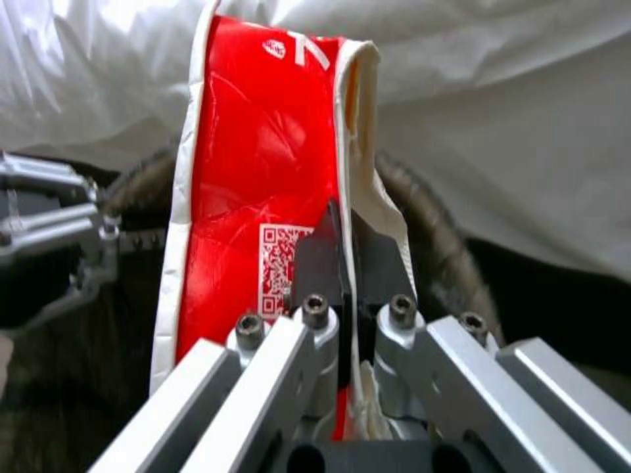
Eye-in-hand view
I'd like the distance from the camera to the spot at pixel x=165, y=114. [mm] Leave out the unit.
Answer:
295
Going by depth from the camera, is the spot at pixel x=540, y=41 the nearer one relative to the spot at pixel x=314, y=182? Write 1 for yes and 0 for no.
Answer:
0
Taking 200 mm as the threshold, is the spot at pixel x=290, y=123 beyond it from the camera? Write 1 for yes and 0 for no.
Answer:
0
checking depth order, the spot at pixel x=107, y=110 or the spot at pixel x=403, y=87 nearer the camera?
Answer:
spot at pixel x=403, y=87
What's the depth to the spot at pixel x=256, y=152, in mm? Leave out the unit.
Answer:
134
I'm wondering how far the spot at pixel x=290, y=123 is from the spot at pixel x=107, y=110. [mm] Leave out the unit.
Answer:
280
Estimate, in the real 3D scene, the distance from the spot at pixel x=165, y=114 to the spot at pixel x=540, y=41. [mm] Leave out the unit.
Answer:
309
